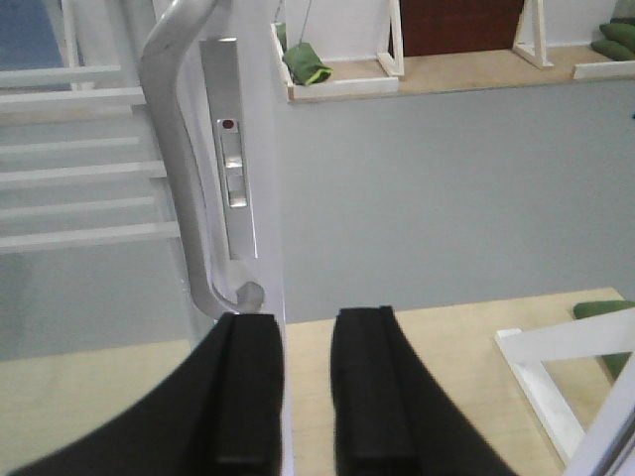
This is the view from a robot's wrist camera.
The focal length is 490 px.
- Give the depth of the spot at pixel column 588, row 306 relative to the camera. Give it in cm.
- 140.9 centimeters
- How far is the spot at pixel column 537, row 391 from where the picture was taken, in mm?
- 1188 millimeters
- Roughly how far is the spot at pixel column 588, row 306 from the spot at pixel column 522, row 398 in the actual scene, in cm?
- 38.3 centimeters
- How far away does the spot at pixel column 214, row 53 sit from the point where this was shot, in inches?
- 13.0 inches
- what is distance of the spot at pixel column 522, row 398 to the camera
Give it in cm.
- 121.4 centimeters
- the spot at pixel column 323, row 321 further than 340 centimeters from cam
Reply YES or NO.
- NO
